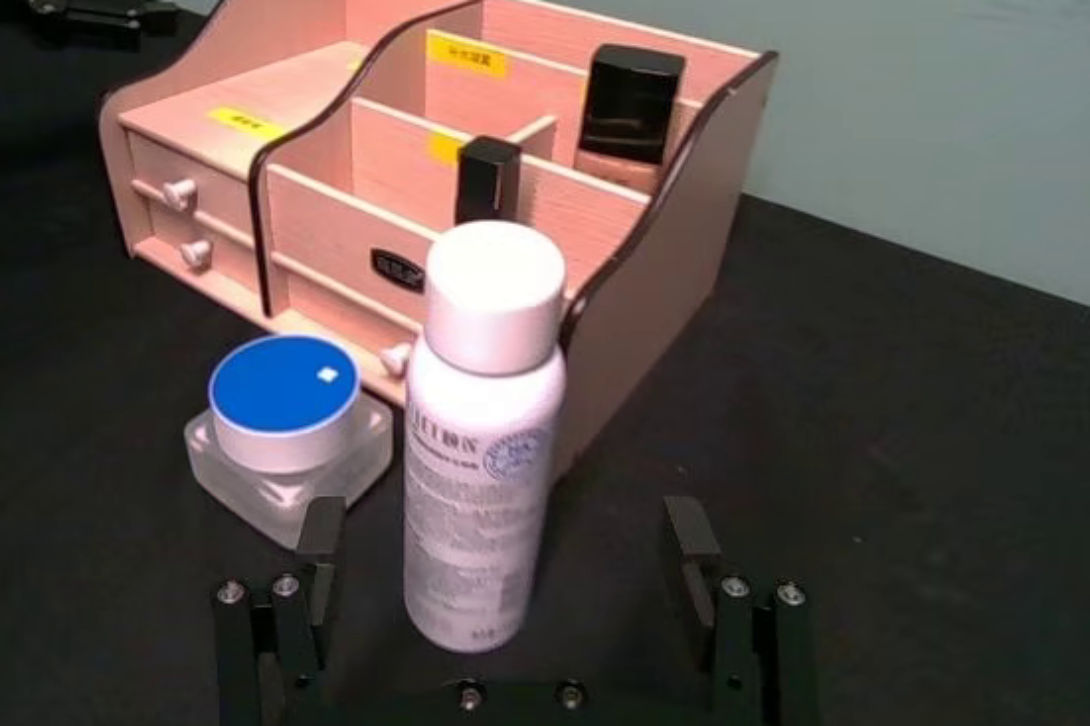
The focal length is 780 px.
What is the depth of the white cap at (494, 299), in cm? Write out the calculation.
Actual size ≈ 4.1 cm
Edge pixels: (492, 374), (497, 220)
Apparent size = √((497 - 492)² + (374 - 220)²) = 154 px
Depth = focal length × actual size / apparent size = 780 × 4.1 / 154 = 20.8 cm
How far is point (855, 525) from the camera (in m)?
0.310
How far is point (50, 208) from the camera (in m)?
0.478
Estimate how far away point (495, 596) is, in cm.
24.5
